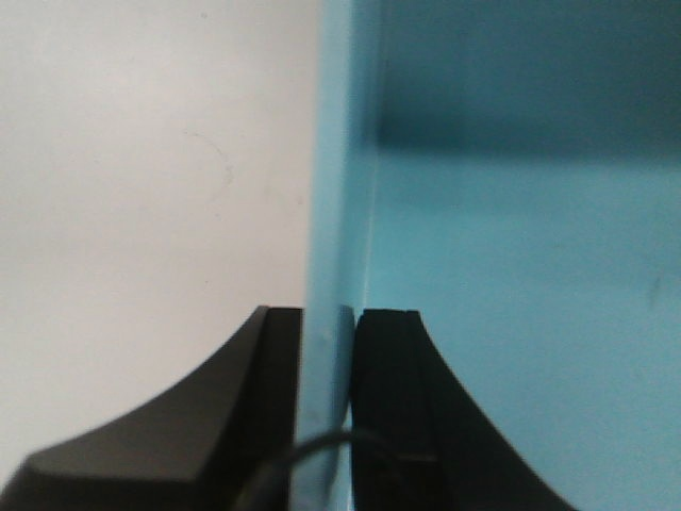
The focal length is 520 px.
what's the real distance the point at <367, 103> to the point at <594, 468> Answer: I'd say 16.1 centimeters.
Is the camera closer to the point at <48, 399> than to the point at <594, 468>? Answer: no
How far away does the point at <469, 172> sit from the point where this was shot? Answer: It's 19.7 centimeters away.
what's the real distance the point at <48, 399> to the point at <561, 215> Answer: 26.5 centimeters
